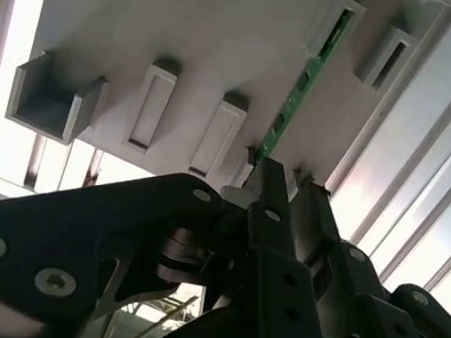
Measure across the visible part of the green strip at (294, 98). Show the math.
Physical size ≈ 10.3 cm
Edge pixels: (257, 161), (348, 10)
Size in the image = sqrt((348 - 257)^2 + (161 - 10)^2) = 176 px
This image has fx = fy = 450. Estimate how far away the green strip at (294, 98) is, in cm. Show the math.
Distance = focal length * physical size / size in the image = 450 * 10.3 / 176 = 26.3 cm
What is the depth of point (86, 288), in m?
0.075
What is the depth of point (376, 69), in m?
0.255
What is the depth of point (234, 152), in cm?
30.6
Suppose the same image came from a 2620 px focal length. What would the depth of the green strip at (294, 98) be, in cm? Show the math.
Distance = focal length * physical size / size in the image = 2620 * 10.3 / 176 = 153.3 cm
